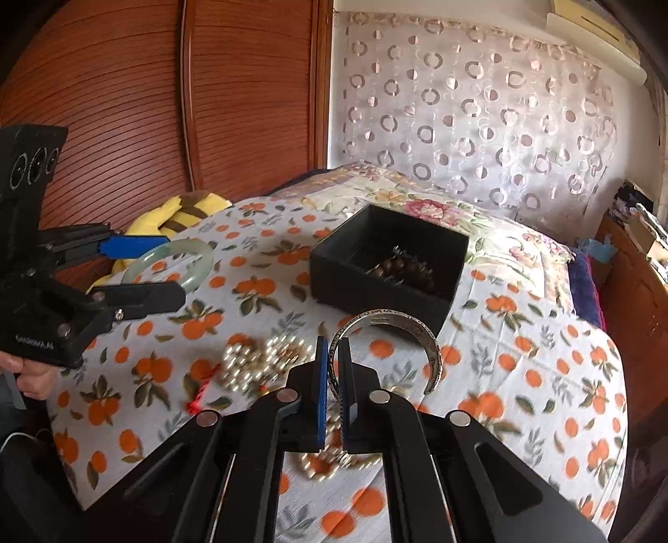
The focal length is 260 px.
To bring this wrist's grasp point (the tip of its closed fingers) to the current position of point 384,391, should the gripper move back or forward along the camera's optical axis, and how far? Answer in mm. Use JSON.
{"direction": "back", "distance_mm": 49}

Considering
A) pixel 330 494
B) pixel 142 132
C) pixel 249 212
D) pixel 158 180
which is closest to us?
pixel 330 494

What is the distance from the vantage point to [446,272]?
26.3 centimetres

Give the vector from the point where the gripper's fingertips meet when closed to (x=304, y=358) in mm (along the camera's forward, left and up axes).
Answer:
(65, 23, -23)

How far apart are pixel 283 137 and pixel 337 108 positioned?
123.9cm

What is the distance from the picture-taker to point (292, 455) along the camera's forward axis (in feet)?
0.462

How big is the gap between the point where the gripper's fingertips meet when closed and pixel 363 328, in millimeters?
102

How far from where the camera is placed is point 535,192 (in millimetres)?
1396

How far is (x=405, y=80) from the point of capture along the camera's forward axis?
148.0cm

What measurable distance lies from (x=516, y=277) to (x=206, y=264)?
3.004ft

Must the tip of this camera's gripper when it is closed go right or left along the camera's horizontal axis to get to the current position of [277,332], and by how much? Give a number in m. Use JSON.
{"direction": "left", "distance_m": 0.050}

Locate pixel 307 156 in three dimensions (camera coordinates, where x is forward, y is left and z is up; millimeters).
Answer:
(1265, 137, 675)

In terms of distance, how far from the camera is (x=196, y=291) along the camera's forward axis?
260 mm

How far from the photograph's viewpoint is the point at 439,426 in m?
0.068

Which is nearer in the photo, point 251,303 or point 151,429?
point 151,429

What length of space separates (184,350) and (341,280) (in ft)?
0.515

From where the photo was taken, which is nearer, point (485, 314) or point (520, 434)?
point (520, 434)

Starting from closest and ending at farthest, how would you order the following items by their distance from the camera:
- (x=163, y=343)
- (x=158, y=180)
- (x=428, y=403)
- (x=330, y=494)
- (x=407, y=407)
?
1. (x=407, y=407)
2. (x=330, y=494)
3. (x=428, y=403)
4. (x=163, y=343)
5. (x=158, y=180)

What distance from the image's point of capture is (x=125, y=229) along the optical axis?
640 mm

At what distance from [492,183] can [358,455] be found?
2.072 m

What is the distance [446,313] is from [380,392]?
11.9 centimetres

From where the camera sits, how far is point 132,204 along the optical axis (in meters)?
0.635

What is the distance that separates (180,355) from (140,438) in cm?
8.7

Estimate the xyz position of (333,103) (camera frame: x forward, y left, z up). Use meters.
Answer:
(1.898, -0.007, 1.595)

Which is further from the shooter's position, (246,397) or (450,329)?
(450,329)

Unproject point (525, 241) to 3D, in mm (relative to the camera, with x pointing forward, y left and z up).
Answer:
(914, -870, 184)

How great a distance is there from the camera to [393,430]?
0.205ft
